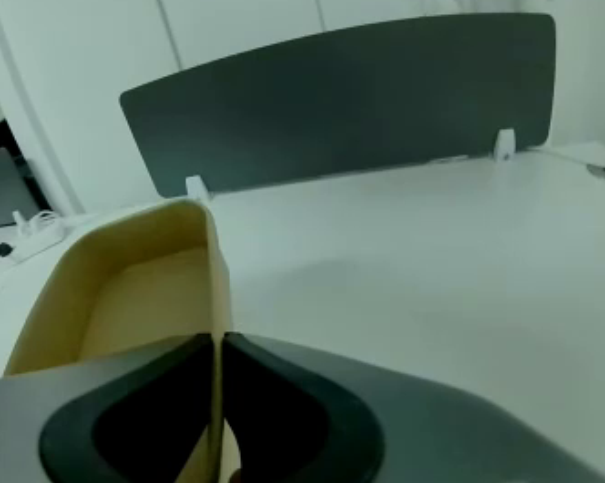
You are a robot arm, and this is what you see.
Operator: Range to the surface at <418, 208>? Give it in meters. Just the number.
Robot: 0.425
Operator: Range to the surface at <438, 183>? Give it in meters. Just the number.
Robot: 0.470
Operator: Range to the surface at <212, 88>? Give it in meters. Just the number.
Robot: 0.392
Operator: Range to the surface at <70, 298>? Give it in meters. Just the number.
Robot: 0.146
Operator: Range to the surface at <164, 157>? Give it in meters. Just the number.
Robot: 0.465
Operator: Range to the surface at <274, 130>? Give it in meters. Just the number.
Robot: 0.450
